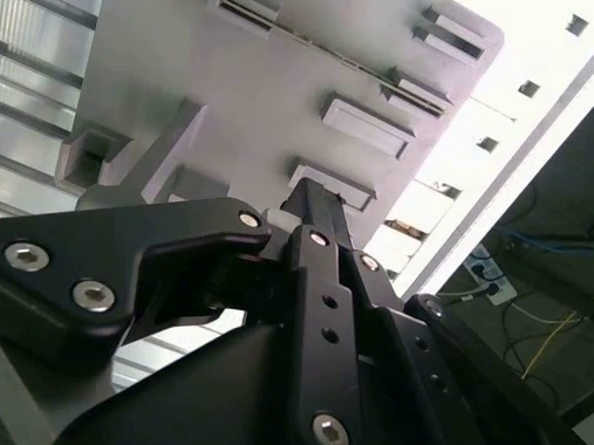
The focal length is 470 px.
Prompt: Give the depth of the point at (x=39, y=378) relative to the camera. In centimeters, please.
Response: 6.8 cm.

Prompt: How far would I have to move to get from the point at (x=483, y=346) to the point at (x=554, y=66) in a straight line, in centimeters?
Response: 23.3 cm.

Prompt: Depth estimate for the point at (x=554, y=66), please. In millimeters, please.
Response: 282 mm.

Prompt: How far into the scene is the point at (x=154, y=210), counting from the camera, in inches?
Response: 4.0 in.

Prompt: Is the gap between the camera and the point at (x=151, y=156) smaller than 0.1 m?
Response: No.

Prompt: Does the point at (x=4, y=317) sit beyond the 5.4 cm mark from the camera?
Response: Yes.

